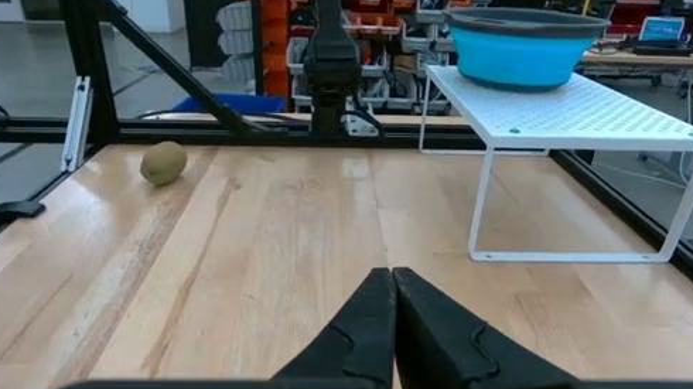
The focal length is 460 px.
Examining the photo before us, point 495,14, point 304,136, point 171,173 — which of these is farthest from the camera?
point 304,136

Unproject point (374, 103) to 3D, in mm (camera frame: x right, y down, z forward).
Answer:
(138, -454, 2316)

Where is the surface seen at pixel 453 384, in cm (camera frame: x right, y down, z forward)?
(1.4, 2.5, 6.0)

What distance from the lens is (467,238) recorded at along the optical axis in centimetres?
51.2

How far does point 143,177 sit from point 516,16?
563 millimetres

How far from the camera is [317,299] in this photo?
16.17 inches

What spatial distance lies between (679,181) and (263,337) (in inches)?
128.49

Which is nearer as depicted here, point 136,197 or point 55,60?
point 136,197

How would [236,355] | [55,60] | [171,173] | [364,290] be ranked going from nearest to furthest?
[364,290], [236,355], [171,173], [55,60]

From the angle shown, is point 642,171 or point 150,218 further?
point 642,171

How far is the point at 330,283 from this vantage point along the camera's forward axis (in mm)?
431

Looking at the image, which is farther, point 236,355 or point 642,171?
point 642,171

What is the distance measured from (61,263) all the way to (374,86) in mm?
2074

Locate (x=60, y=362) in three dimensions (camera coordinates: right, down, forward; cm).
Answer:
(-21.5, 12.6, 33.4)

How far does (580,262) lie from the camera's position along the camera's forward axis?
47.5cm

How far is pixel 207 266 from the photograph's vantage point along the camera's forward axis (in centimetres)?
44.9

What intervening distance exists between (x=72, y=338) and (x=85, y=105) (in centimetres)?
43.5

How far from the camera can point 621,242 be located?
51.3 cm

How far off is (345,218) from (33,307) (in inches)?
12.57

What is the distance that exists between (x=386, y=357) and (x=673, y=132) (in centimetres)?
48.9

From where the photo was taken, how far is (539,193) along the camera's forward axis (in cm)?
62.4

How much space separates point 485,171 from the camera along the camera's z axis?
1.430 ft

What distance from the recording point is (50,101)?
10.518ft
